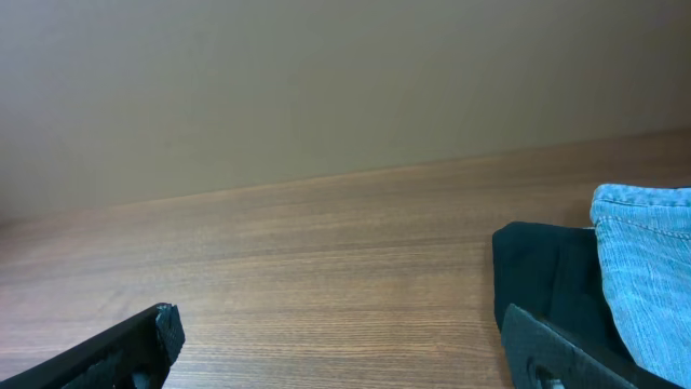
[request] is pixel (156, 189) further away than 42 inches from cam
[reply] No.
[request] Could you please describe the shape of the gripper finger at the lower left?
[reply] Long and tapered, with a blunt tip
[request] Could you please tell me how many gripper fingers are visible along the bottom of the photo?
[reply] There are two gripper fingers visible.
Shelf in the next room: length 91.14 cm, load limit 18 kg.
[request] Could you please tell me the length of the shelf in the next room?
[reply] 91.14 cm
[request] Is the black garment at (545, 275) out past 6.2 inches from the camera?
[reply] Yes.
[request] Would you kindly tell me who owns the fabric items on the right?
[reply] I'm sorry, but the photo can't show who owns them.
